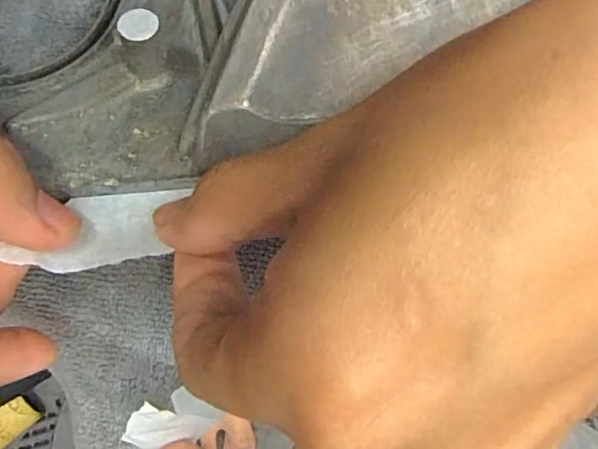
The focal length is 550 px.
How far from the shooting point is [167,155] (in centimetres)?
16.0

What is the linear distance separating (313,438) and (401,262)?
3.0 centimetres

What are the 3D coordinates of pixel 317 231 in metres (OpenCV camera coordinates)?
(0.003, 0.001, 0.087)

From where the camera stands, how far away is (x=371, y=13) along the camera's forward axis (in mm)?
149

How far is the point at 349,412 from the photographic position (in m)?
0.082

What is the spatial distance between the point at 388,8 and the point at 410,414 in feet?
0.360

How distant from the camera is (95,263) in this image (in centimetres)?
14.8

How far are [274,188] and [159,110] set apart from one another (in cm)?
7.1

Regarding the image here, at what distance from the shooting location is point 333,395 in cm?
8.2

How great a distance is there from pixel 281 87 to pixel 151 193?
49mm

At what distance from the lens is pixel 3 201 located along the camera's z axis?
0.425 ft

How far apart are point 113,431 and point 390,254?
0.462ft

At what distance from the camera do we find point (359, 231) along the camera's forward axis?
83 millimetres

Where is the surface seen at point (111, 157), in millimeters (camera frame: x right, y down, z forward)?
(-56, -20, 159)

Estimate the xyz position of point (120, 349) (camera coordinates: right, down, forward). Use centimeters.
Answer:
(-5.7, 3.9, 17.2)

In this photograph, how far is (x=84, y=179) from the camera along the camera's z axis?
6.20 inches

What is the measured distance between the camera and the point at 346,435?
0.083 m

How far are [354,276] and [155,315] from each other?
106 millimetres
